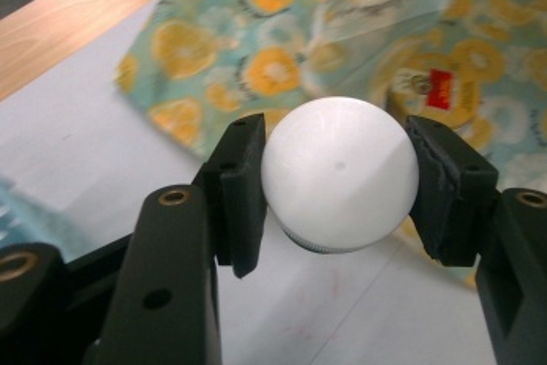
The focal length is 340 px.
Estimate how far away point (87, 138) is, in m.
0.258
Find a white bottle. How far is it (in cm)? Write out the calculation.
Position in the image: (337, 182)
Opposite edges: (305, 105), (374, 242)
Span in the image = sqrt((374 - 305)^2 + (242 - 105)^2) = 153 px
True span ≈ 3.8 cm
Depth = focal length * true span / span in the image = 340 * 3.8 / 153 = 8.4 cm
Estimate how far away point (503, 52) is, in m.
0.309
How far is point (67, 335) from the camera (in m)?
0.054
